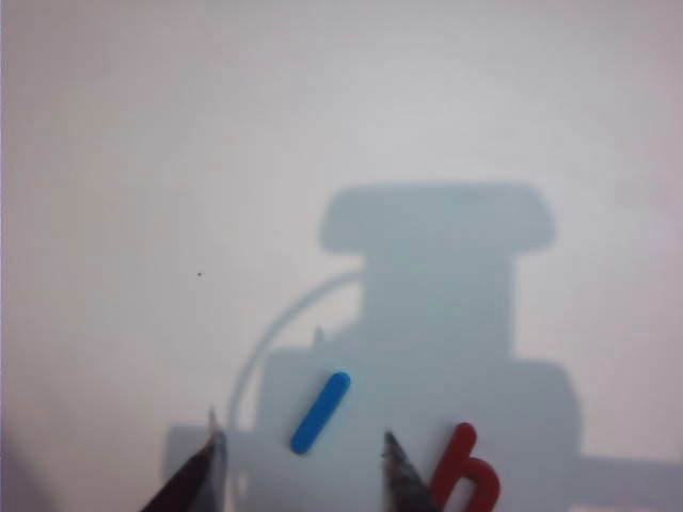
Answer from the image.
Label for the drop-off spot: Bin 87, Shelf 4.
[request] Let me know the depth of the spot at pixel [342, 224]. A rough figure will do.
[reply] 19 centimetres.
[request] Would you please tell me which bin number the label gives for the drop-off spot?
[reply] Bin 87
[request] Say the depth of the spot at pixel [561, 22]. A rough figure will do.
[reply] 19 centimetres.
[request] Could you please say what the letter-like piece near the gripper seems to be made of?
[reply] It seems to be made of plastic.
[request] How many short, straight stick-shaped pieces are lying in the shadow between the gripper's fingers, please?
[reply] There is one straight stick-shaped piece.
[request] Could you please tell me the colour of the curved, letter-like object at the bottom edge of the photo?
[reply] Dark red
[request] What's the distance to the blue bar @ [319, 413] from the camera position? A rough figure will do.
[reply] 17 centimetres.
